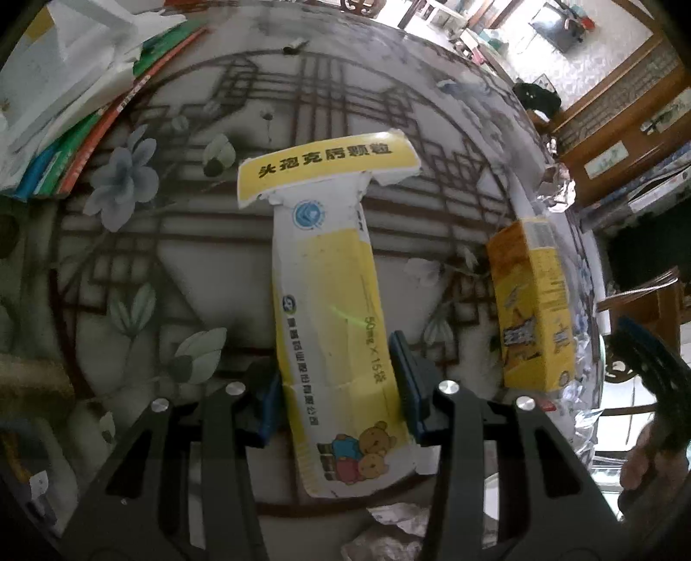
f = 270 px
- Along the viewing direction, how far away is point 124,248?
A. 9.3 inches B. 4.9 inches
- B
- Which one is farther, camera-wise: point 382,462 or point 219,332?
A. point 382,462 B. point 219,332
- B
- What's nearer the camera in this picture, point 508,124 or point 388,428?
A. point 508,124 B. point 388,428
- B
- I want to know how far point 282,174 is from the camera.
A. 1.7 inches B. 3.7 inches
- B
- what depth is point 448,231 at
A. 2.7 inches B. 4.6 inches C. 8.0 inches
- C
- Estimate how far point 382,462 lies from point 448,231 in the physical scene.
A. 7.0 inches B. 31.5 inches C. 14.8 inches D. 67.0 inches
- A
